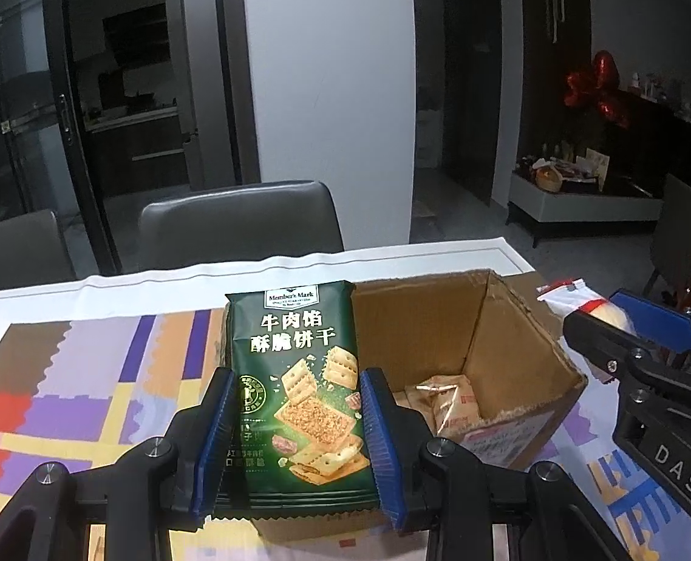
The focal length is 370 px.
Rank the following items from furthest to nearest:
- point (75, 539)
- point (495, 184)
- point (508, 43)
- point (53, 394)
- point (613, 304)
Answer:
point (495, 184), point (508, 43), point (53, 394), point (613, 304), point (75, 539)

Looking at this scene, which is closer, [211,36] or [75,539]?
[75,539]

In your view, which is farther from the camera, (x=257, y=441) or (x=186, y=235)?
(x=186, y=235)

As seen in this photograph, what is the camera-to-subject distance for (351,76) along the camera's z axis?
1.18 meters

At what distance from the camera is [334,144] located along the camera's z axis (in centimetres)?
130.9

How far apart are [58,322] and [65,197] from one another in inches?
49.00

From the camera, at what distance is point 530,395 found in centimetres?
27.3

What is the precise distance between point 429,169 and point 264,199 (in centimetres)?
319.9

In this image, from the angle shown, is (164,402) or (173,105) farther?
(173,105)

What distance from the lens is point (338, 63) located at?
1148mm

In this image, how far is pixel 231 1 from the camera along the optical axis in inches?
37.45

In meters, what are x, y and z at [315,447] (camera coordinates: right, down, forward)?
(-0.008, 0.050, 0.104)

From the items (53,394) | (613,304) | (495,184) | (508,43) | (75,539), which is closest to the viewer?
(75,539)

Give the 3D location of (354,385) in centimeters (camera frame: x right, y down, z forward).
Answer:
(0.3, 3.4, 11.7)

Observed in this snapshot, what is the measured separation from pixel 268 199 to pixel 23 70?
138.7 centimetres

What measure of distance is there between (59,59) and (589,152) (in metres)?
3.11

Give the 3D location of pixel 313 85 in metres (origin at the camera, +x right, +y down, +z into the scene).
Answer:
(-0.096, -0.677, 1.173)

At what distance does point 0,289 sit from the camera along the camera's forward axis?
58.7 cm

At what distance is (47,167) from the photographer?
1.21 m

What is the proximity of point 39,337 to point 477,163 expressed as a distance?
312.6cm

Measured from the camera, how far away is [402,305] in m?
0.32

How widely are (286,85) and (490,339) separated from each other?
1.14 m

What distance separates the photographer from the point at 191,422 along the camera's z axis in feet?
0.27
